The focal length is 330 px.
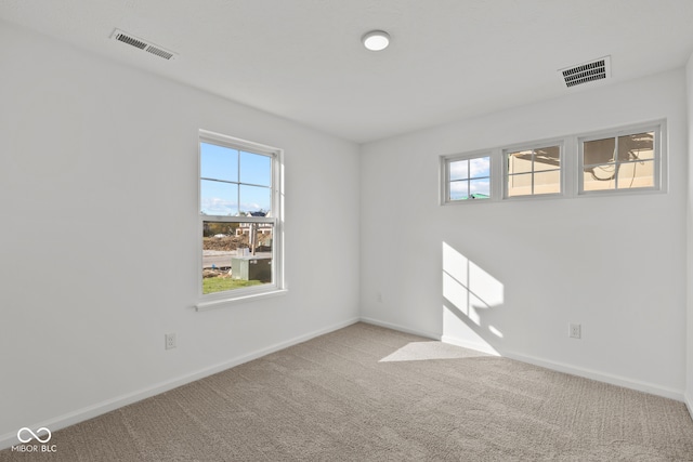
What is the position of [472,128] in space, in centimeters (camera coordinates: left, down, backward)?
(-139, -114, -370)

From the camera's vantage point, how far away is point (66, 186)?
2.27 metres

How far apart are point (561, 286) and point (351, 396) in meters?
2.17

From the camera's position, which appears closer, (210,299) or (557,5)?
(557,5)

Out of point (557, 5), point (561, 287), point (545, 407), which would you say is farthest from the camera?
point (561, 287)

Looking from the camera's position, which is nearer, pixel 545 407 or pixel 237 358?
pixel 545 407

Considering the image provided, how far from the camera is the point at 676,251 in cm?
261

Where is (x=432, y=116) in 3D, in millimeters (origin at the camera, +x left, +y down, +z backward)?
(-943, -1257, -3664)

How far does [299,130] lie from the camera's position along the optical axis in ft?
12.9

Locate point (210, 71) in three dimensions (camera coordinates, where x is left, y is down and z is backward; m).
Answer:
(1.07, -1.26, -2.65)

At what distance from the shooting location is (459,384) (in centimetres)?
285

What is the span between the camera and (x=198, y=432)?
7.19 ft

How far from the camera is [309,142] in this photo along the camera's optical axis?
4051 millimetres

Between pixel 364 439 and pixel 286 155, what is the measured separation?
112 inches

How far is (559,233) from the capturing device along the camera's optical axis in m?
3.13

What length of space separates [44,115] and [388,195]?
3.42 meters

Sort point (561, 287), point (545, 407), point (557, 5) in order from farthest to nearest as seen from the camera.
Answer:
1. point (561, 287)
2. point (545, 407)
3. point (557, 5)

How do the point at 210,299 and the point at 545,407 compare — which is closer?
the point at 545,407

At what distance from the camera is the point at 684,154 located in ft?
8.38

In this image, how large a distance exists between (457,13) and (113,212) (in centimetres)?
268

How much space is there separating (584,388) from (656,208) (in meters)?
1.58

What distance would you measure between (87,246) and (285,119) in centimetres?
226

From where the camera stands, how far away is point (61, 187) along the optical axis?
2.25 meters
